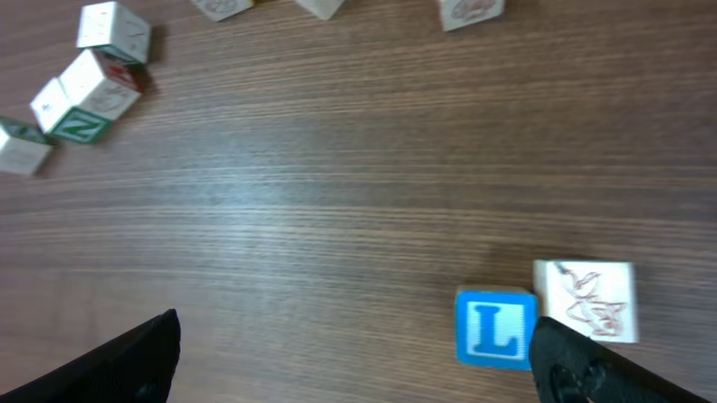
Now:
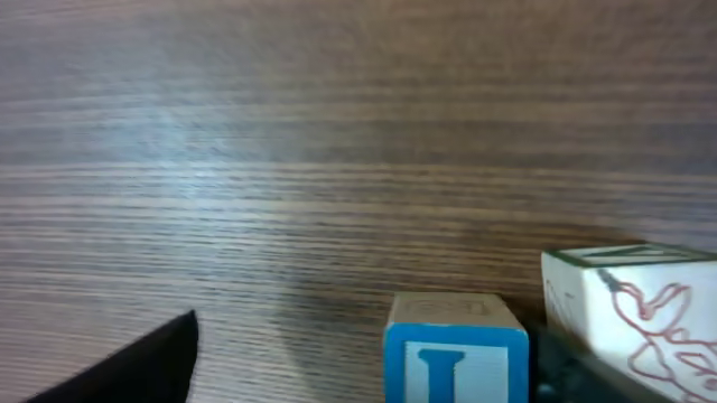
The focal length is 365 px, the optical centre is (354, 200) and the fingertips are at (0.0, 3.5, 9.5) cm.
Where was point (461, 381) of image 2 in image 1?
[497, 321]
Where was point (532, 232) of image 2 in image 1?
[534, 251]
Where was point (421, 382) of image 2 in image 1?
[477, 323]
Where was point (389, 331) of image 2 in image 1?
[458, 296]
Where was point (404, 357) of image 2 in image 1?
[467, 309]
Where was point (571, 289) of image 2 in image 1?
[543, 274]
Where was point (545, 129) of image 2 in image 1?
[541, 190]
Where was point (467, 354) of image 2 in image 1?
[502, 308]
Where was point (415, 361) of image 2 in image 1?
[472, 311]
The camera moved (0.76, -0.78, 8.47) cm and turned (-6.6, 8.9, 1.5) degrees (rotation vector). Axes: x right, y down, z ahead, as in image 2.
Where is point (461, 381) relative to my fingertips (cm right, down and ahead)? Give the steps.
Same point in image 1: (497, 321)
Lens distortion: small
With the camera's turn undone = (497, 321) rotated by (6.6, -8.9, -1.5) degrees = (434, 269)
Parallax in y = 269 - 381 = -112 px
Pixels from centre = 269 - 200 = 69 px
Depth = (focal length * move down - pixels from centre * move ahead) / parallax = (365 * (-0.78) - 69 * 8.47) / (-112) = (-284.7 - 584.43) / (-112) = -869.13 / (-112) = 7.8 cm
Right of the camera = (x - centre x) * depth / focal length = (461 - 354) * 7.8 / 365 = 2.3 cm
Down from the camera = (y - centre y) * depth / focal length = (381 - 200) * 7.8 / 365 = 3.9 cm
Offset = (right, down, depth) - fingertips = (2.3, 3.9, 7.8) - (0.0, 3.5, 9.5) = (2.3, 0.4, -1.7) cm
Between the fingers? maybe
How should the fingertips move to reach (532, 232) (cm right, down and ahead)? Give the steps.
Same point in image 1: (534, 251)
Lens distortion: small
With the camera's turn undone = (534, 251) rotated by (6.6, -8.9, -1.5) degrees = (467, 203)
Parallax in x = 467 - 532 = -65 px
Pixels from centre = 467 - 354 = 113 px
Depth = (focal length * move right - pixels from centre * move ahead) / parallax = (365 * 0.76 - 113 * 8.47) / (-65) = (277.4 - 957.11) / (-65) = -679.71 / (-65) = 10.5 cm
Right of the camera = (x - centre x) * depth / focal length = (532 - 354) * 10.5 / 365 = 5.1 cm
Down from the camera = (y - centre y) * depth / focal length = (232 - 200) * 10.5 / 365 = 0.9 cm
Offset = (right, down, depth) - fingertips = (5.1, 0.9, 10.5) - (0.0, 3.5, 9.5) = (5.1, -2.6, 1.0) cm
Between the fingers? no
